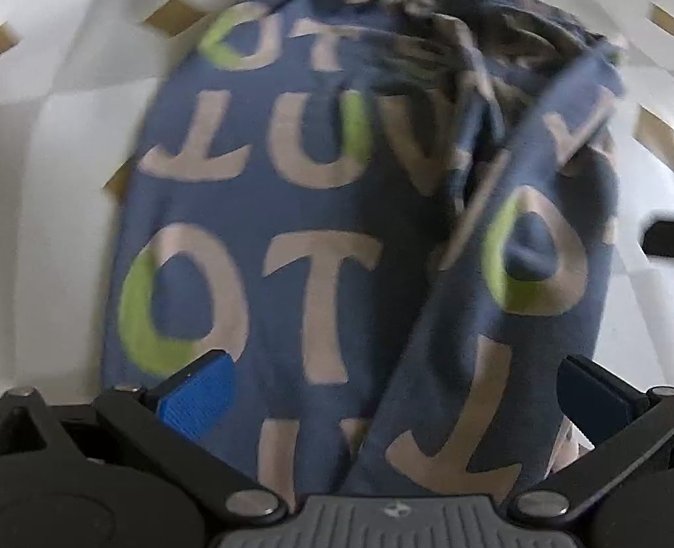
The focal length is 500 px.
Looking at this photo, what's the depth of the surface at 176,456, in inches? 3.0 in
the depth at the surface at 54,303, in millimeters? 219 mm
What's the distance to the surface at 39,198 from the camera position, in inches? 9.5 in
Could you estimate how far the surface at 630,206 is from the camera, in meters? 0.271 m
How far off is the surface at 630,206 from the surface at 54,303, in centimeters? 33.5 cm
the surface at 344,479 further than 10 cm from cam yes
